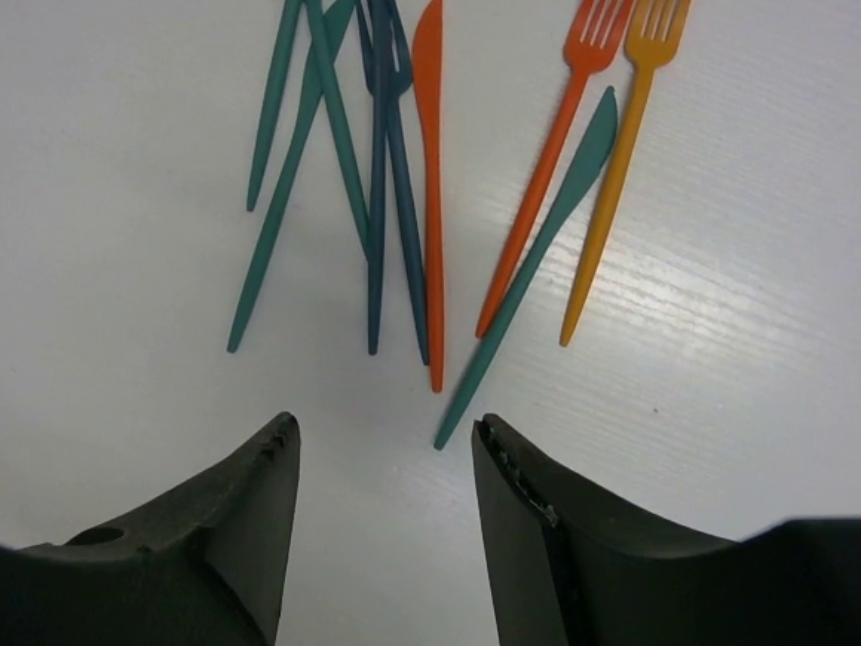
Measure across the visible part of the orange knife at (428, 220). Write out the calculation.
Real size ≈ 17.5 cm
Edge pixels: (427, 6), (429, 375)
Size in the image = √((429 - 427)² + (375 - 6)²) = 369 px
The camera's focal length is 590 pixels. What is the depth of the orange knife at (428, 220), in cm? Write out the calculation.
Distance from the camera = focal length · real size / size in the image = 590 · 17.5 / 369 = 28.0 cm
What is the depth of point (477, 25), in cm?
26.8
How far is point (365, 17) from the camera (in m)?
0.28
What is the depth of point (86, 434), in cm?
33.0
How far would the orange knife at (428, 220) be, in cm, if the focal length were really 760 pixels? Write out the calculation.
Distance from the camera = focal length · real size / size in the image = 760 · 17.5 / 369 = 36.0 cm
